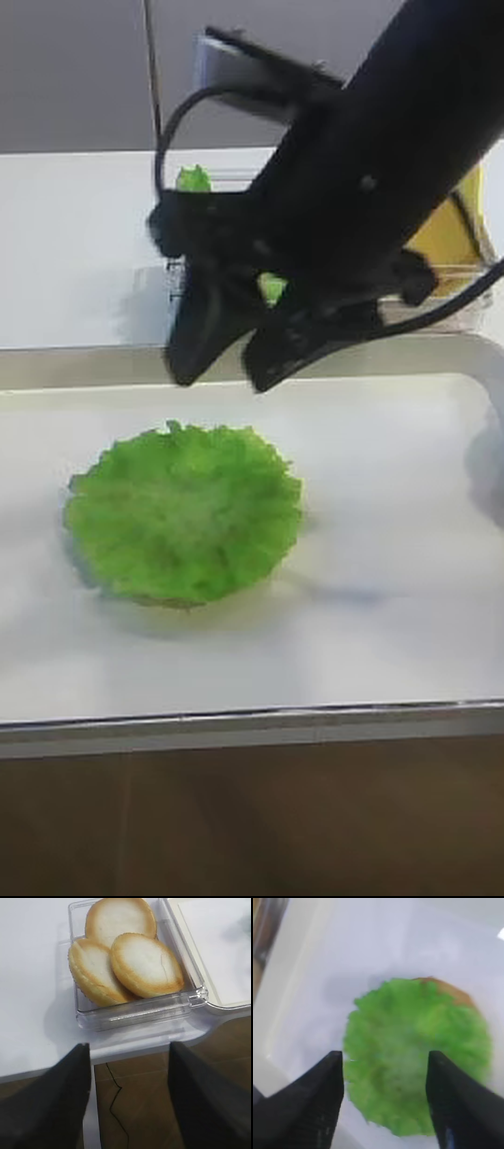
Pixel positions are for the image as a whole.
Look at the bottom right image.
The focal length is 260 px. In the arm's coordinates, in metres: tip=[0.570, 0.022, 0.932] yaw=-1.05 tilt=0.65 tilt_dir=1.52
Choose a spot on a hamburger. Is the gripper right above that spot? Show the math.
Hamburger: pixel (450, 990)
Spot straight below the gripper: (436, 1050)
Error right in the picture ≈ 0.009 m
Error up in the picture ≈ 0.041 m
Picture right, in the arm's axes = (cos(yaw), sin(yaw)) = (cos(-1.05), sin(-1.05)) = (0.498, -0.867)
Picture up, in the arm's axes = (-sin(yaw), cos(yaw)) = (0.867, 0.498)
Move = error right * picture right + error up * picture up = 0.009 * (0.498, -0.867) + 0.041 * (0.867, 0.498) = (0.040, 0.013) m
Goal = tip + move = (0.570, 0.022) + (0.040, 0.013) = (0.610, 0.035) m
Length of the move = sqrt(0.040^2 + 0.013^2) = 0.042 m
Lined up (within 0.02 m)? 0.042 >= 0.02, so no
